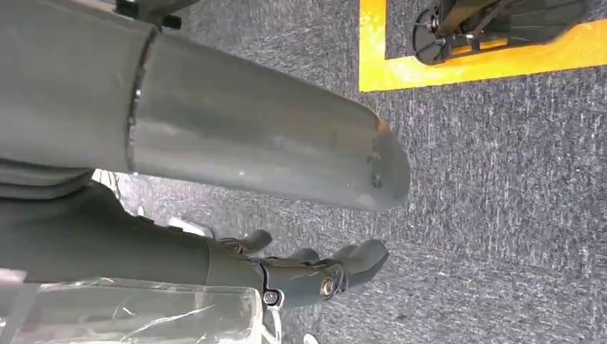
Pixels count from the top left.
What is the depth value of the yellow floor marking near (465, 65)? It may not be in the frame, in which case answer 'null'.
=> The z-distance from the camera to the yellow floor marking near (465, 65) is 55.5cm.
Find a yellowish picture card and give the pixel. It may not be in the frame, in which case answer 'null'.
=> null
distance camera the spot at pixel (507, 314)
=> In camera coordinates, the spot at pixel (507, 314) has a depth of 54.5cm.
